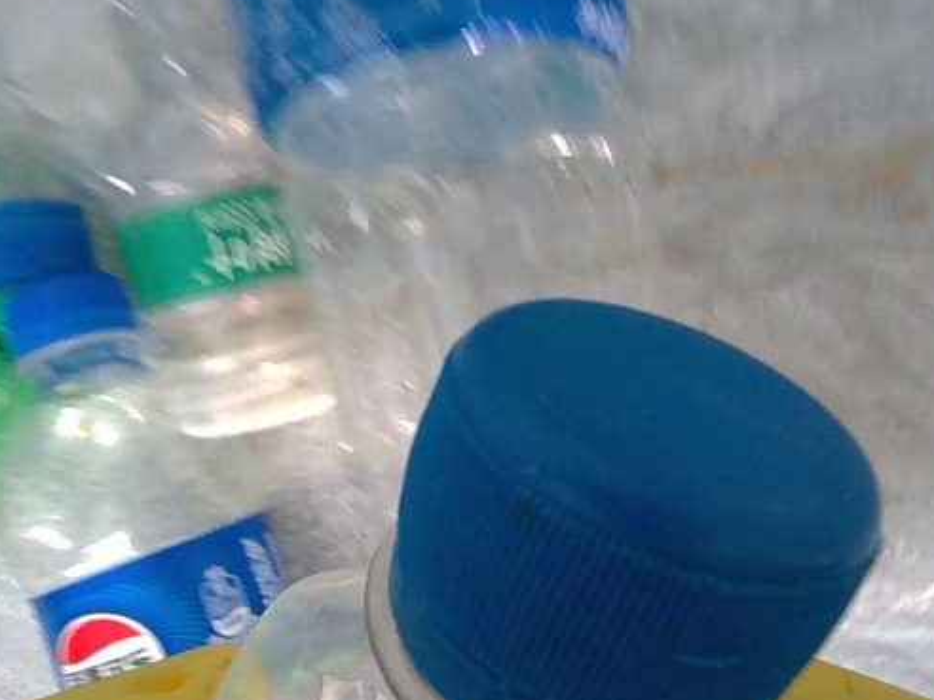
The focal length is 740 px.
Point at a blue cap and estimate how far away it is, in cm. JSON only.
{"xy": [640, 518], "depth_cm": 4.7}
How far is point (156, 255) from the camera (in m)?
0.147
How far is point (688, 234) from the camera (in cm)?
14.1
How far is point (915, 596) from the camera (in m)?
0.133
